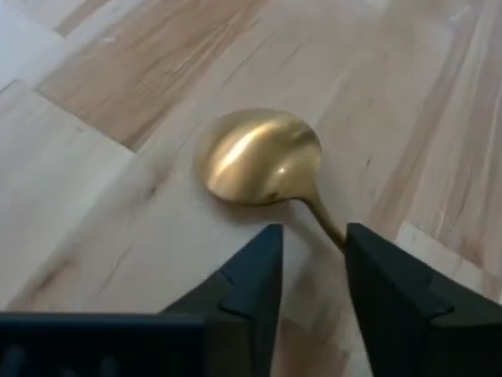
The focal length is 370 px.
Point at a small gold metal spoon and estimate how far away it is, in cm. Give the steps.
Position in the image: (258, 147)
Opposite edges: (267, 204), (302, 120)
Span in pixels = sqrt((302 - 267)^2 + (204 - 120)^2) = 91 px
Physical span: about 3.0 cm
Depth = focal length * physical span / span in pixels = 370 * 3.0 / 91 = 12.2 cm
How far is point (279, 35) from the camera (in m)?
0.149
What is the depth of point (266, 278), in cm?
7.1
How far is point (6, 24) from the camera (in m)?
0.120
